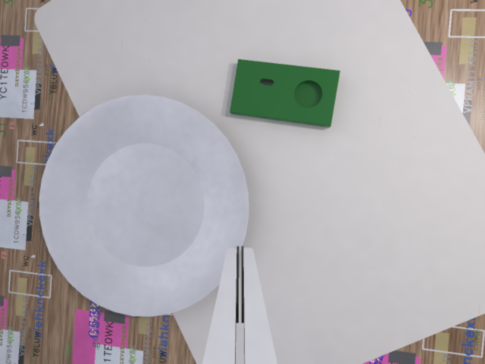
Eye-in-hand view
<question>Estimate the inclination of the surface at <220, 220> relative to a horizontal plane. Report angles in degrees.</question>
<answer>13</answer>
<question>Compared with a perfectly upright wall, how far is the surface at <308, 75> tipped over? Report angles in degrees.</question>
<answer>90</answer>
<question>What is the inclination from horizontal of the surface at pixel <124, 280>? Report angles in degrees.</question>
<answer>15</answer>
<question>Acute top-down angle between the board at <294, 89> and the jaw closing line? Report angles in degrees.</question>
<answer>9</answer>
